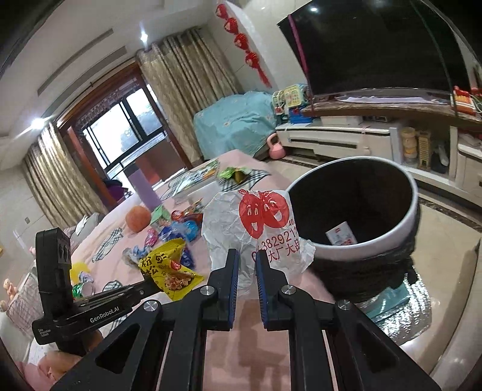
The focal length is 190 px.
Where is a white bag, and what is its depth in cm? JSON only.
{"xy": [243, 220], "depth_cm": 12.7}
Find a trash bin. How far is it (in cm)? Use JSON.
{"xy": [370, 193], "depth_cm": 27.9}
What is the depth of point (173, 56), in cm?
182.3
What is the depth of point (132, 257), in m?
0.337
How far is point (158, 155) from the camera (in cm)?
357.3
